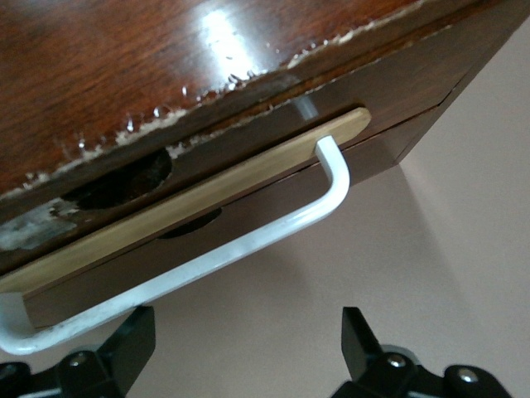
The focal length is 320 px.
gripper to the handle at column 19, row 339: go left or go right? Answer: Left!
